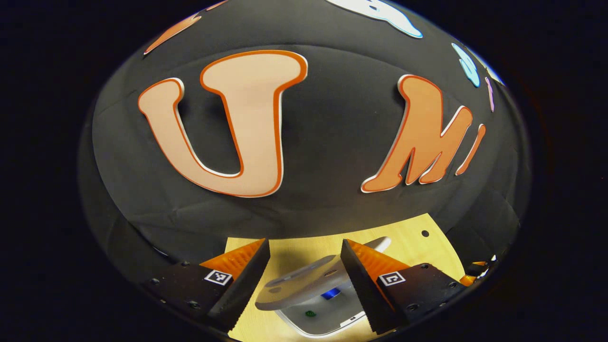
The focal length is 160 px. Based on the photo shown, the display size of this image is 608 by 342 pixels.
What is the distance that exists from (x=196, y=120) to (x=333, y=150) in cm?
23.4

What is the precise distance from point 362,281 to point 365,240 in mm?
648

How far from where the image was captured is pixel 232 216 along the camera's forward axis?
39.3 cm

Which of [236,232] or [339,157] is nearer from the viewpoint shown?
[339,157]

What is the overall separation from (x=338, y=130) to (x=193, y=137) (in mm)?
242

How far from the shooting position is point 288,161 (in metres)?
0.25

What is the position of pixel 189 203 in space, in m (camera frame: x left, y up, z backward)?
(0.299, -0.077, -0.312)

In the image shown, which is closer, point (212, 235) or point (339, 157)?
point (339, 157)

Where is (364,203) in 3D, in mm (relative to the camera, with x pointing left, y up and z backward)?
(-170, -85, -404)

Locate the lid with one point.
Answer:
(304, 280)

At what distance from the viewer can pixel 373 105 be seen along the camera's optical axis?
0.646ft

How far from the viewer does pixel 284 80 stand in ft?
0.49

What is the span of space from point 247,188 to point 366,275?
0.861 feet

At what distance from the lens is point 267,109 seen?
177 millimetres

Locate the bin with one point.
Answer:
(327, 316)

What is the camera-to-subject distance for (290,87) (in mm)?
167

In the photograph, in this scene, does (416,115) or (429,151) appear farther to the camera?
(429,151)

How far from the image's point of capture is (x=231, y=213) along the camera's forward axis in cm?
38.1

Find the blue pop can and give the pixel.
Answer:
[331,294]

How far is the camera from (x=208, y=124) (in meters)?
0.19
